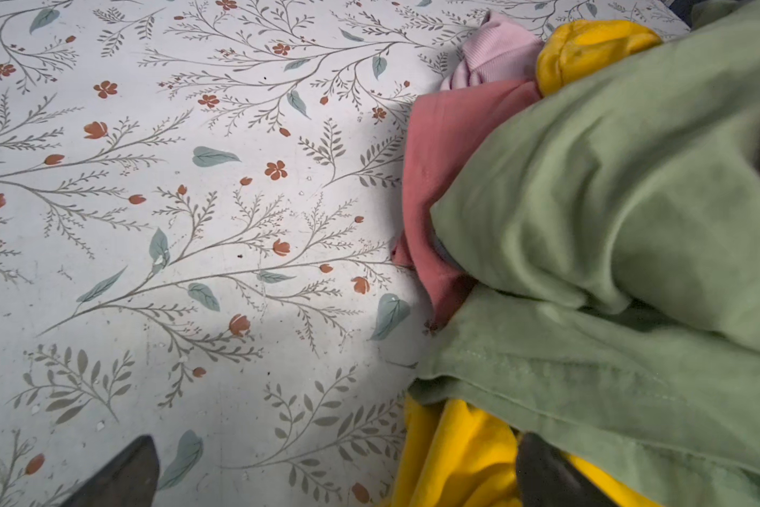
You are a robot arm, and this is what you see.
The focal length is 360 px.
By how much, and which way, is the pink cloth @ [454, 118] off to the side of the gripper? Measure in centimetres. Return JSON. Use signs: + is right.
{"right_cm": 8.0}
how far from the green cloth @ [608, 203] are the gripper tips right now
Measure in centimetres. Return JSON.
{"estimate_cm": 13.5}
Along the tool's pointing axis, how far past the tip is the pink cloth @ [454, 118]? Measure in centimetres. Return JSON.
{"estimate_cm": 18.1}
